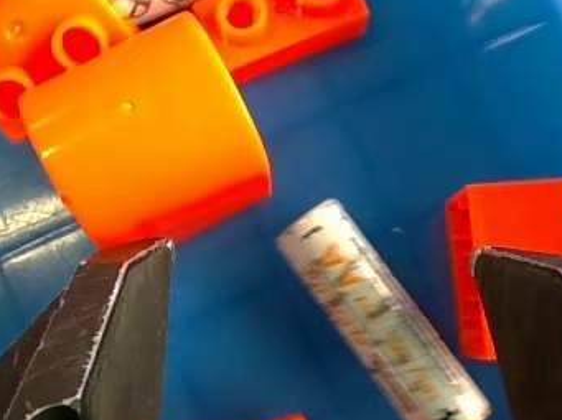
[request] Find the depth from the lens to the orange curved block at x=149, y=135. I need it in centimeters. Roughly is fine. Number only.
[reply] 10
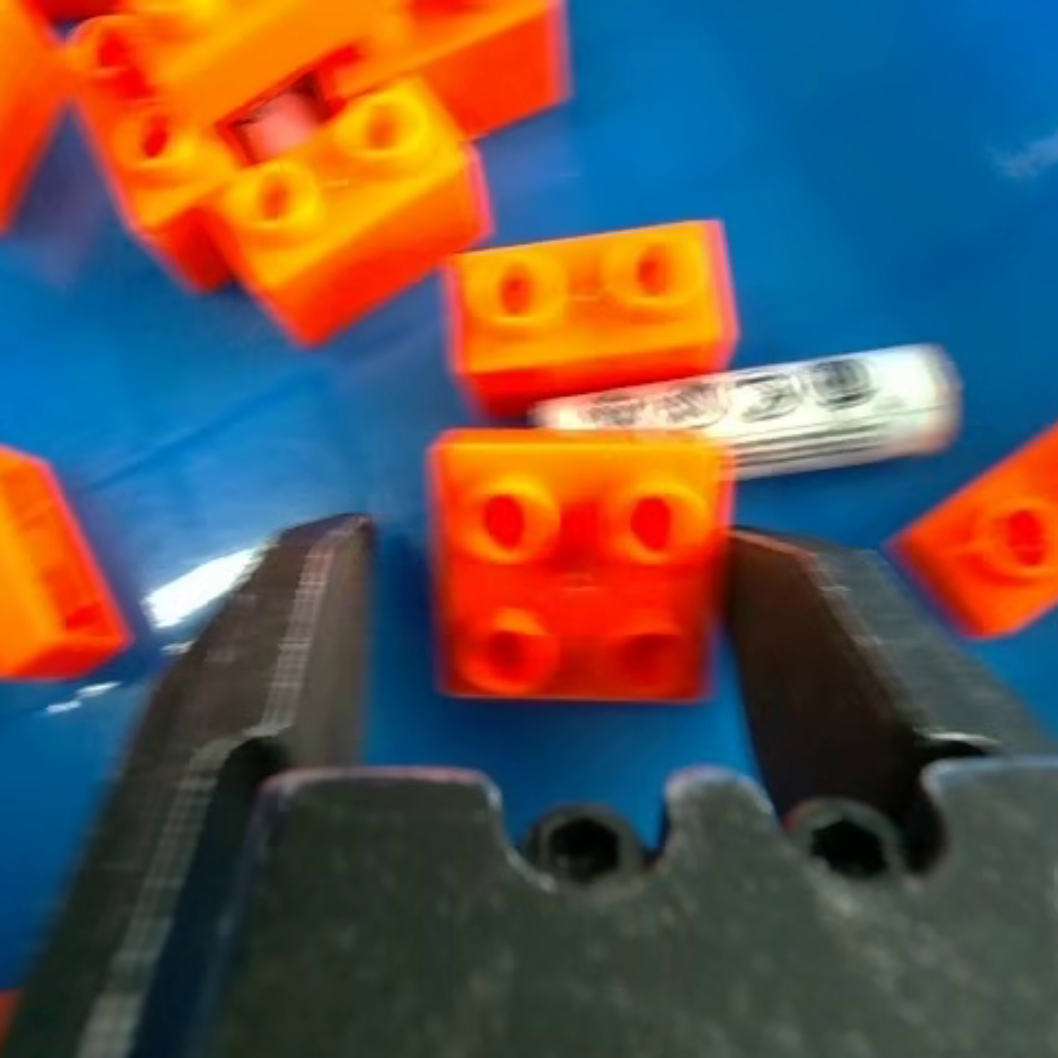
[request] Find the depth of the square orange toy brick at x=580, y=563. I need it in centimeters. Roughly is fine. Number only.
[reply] 10
